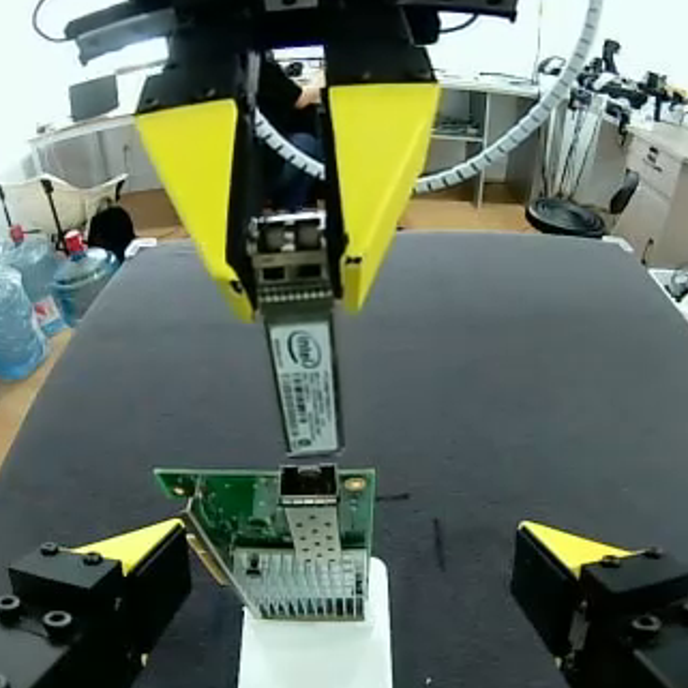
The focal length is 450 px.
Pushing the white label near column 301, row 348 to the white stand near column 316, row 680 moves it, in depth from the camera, farther
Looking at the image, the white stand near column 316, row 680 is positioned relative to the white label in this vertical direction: down.
